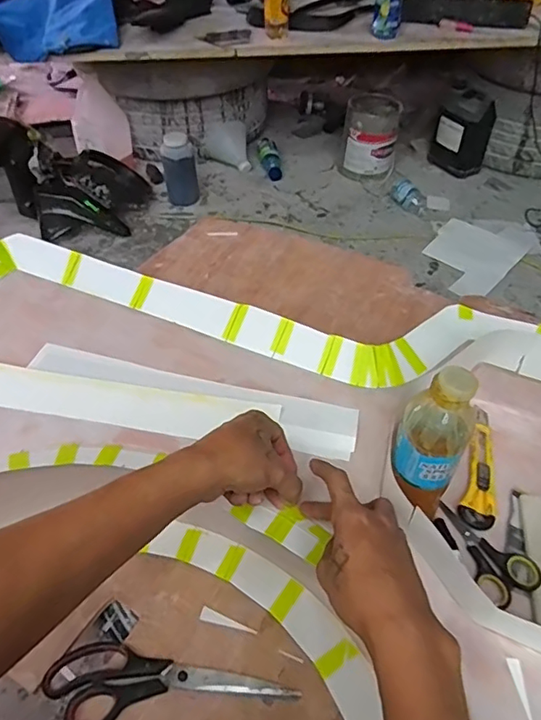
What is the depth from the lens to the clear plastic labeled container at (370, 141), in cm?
163.1
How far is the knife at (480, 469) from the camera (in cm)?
61.3
